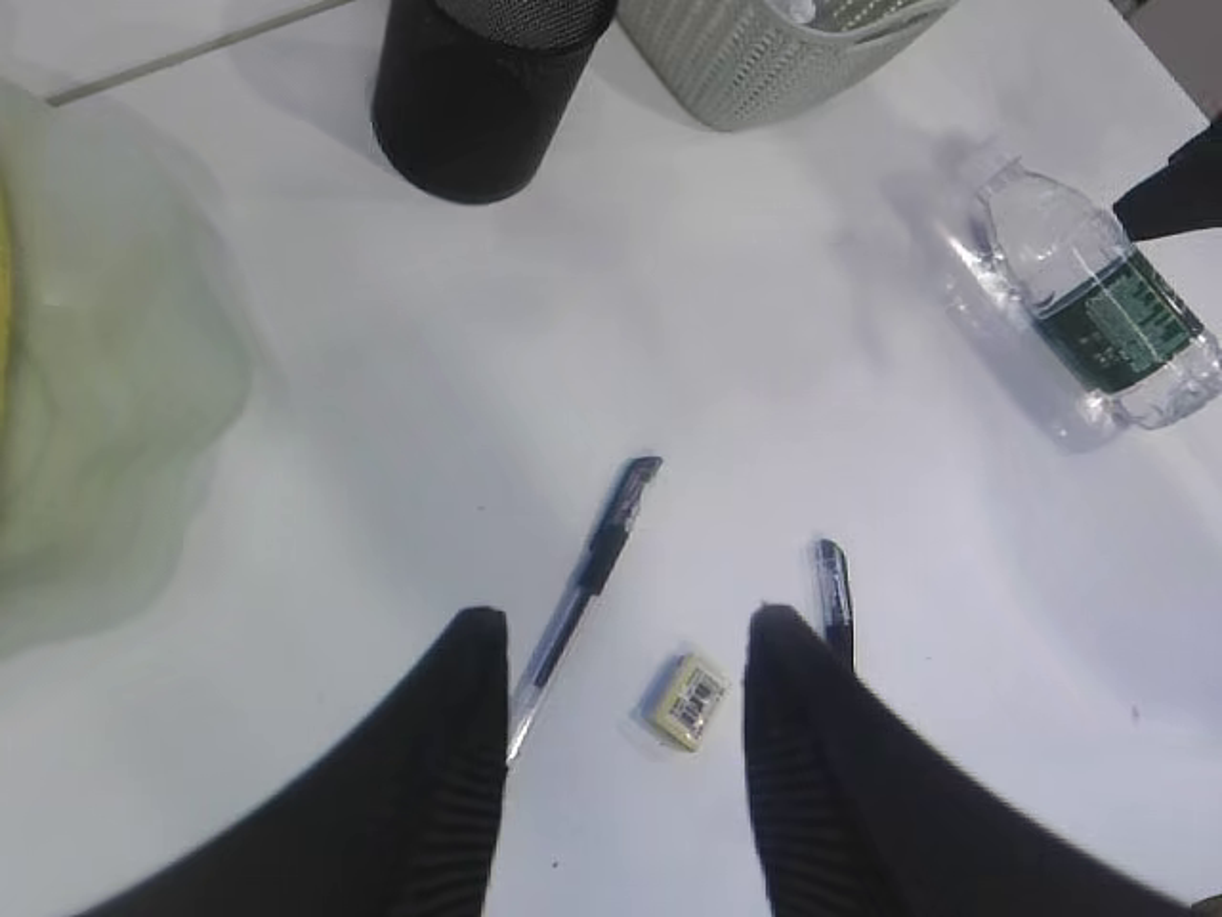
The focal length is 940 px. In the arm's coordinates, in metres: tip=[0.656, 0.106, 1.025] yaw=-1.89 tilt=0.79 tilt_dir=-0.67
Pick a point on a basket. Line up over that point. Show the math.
Basket: pixel (739, 65)
Going straight down, the gripper lands at: (390, 747)
Gap right in the picture ≈ 0.122 m
Gap up in the picture ≈ 0.293 m
Picture right, in the arm's axes = (cos(yaw), sin(yaw)) = (cos(-1.89), sin(-1.89)) = (-0.314, -0.949)
Picture up, in the arm's axes = (-sin(yaw), cos(yaw)) = (0.949, -0.314)
Move = gap right × picture right + gap up × picture up = 0.122 × (-0.314, -0.949) + 0.293 × (0.949, -0.314) = (0.240, -0.208) m
Goal = tip + move = (0.656, 0.106) + (0.240, -0.208) = (0.896, -0.102) m
Distance to move = √(0.240² + (-0.208)²) = 0.318 m
Lined up before moving (within 0.02 m)? 0.318 ≥ 0.02, so no
